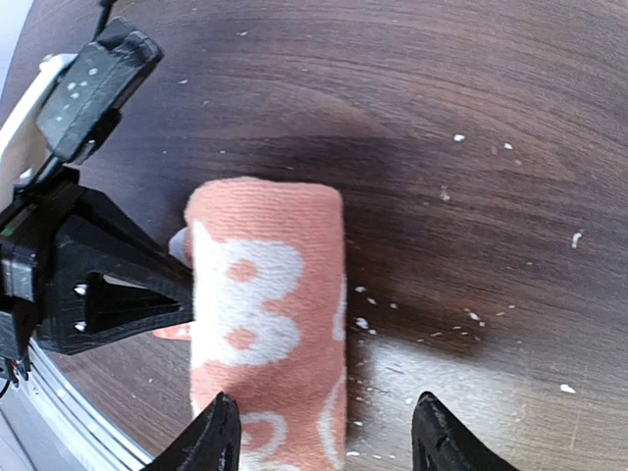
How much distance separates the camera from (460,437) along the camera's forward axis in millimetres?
63

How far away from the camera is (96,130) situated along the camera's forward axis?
0.100 meters

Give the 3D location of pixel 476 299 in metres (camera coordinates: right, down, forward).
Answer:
(0.066, 0.028, 0.127)

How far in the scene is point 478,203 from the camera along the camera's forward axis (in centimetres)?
12.6

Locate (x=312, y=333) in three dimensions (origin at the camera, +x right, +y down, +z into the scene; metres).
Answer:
(-0.002, 0.032, 0.103)

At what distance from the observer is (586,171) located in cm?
10.7

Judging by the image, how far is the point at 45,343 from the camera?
0.111 m

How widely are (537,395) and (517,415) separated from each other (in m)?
0.013

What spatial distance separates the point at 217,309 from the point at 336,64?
0.122 m

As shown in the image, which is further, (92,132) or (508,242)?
(508,242)

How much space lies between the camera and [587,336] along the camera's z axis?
4.26 inches

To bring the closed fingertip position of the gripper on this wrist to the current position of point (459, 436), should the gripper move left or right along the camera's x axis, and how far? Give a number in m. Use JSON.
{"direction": "right", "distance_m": 0.031}

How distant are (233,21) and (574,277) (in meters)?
0.222

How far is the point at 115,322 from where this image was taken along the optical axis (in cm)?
13.3

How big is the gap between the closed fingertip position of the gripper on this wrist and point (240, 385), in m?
0.027

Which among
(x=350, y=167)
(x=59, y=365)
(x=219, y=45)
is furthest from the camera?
(x=59, y=365)

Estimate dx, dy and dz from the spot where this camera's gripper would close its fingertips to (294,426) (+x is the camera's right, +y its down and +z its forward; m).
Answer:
(-0.010, 0.012, 0.009)

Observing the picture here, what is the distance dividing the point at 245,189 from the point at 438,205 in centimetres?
7.9

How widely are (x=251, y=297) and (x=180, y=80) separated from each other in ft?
0.517

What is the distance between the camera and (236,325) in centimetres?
9.4

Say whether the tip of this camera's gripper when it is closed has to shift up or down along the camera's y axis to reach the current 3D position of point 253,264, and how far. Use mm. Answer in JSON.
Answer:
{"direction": "up", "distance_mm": 46}

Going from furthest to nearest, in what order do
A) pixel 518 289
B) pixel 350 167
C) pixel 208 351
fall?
pixel 350 167, pixel 518 289, pixel 208 351

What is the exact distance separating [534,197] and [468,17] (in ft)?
0.289

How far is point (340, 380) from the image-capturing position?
0.115m

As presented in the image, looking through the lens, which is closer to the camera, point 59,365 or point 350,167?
point 350,167

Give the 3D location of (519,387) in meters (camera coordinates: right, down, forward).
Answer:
(0.090, 0.069, 0.120)
